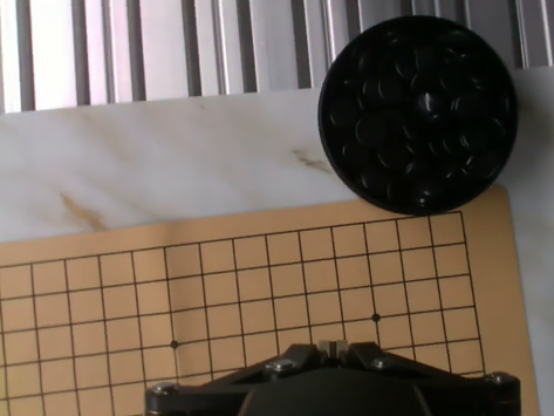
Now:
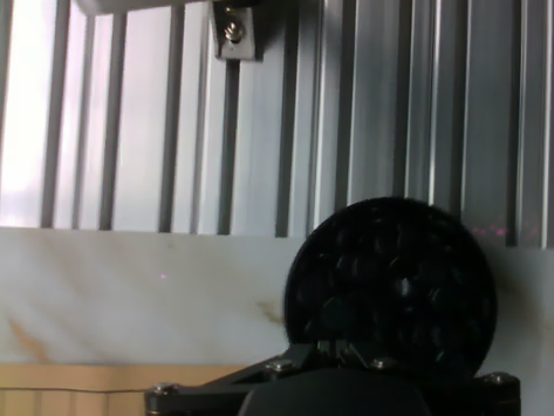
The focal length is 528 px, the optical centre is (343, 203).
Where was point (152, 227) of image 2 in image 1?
[184, 93]
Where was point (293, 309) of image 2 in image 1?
[329, 133]
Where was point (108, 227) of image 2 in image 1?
[142, 98]
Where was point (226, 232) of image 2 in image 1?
[253, 90]
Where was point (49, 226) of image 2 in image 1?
[86, 103]
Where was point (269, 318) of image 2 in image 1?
[306, 162]
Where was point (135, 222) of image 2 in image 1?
[166, 89]
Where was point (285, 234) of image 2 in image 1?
[308, 85]
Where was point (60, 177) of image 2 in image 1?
[90, 58]
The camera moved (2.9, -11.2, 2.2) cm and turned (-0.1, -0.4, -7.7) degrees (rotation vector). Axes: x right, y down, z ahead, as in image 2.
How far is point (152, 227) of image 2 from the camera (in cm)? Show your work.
Same point in image 1: (184, 93)
Lens distortion: small
Without the rotation = (184, 93) rotated by (0.1, 0.4, 7.7) degrees = (204, 72)
Shift in y = 72 - 227 = -155 px
Pixels from centre = 72 - 203 = -131 px
Depth = (focal length * move down - pixels from centre * move ahead) / shift = (528 * (-11.2) - (-131) * 2.2) / (-155) = (-5913.6 - (-288.2)) / (-155) = -5625.4 / (-155) = 36.3 cm
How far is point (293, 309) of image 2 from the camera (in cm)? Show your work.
Same point in image 1: (329, 133)
Lens distortion: small
Without the rotation = (329, 133) rotated by (0.1, 0.4, 7.7) degrees = (342, 131)
Shift in y = 131 - 309 = -178 px
Pixels from centre = 131 - 203 = -72 px
Depth = (focal length * move down - pixels from centre * move ahead) / shift = (528 * (-11.2) - (-72) * 2.2) / (-178) = (-5913.6 - (-158.4)) / (-178) = -5755.2 / (-178) = 32.3 cm
